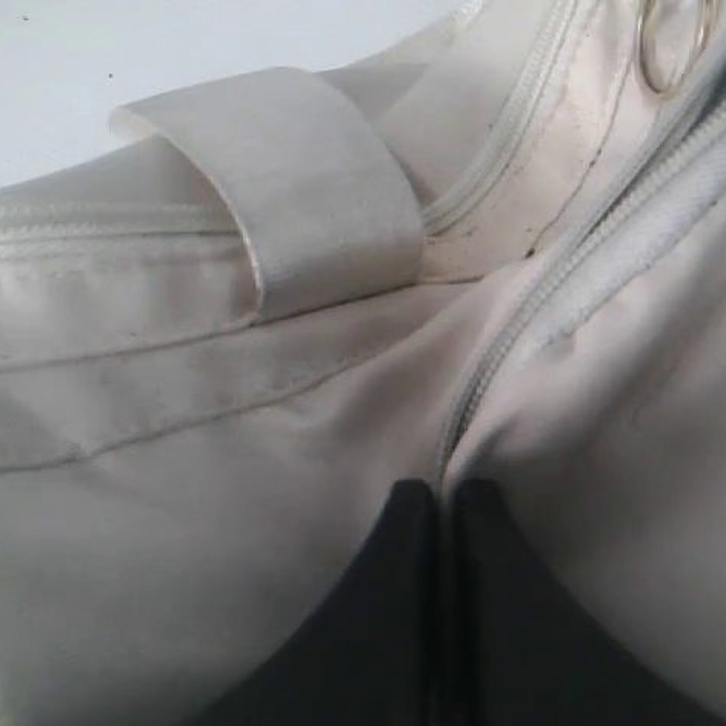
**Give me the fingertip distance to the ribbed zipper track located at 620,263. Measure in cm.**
6.1 cm

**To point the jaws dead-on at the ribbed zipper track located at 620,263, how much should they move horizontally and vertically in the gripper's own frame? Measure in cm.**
3.4 cm to the right / 3.4 cm up

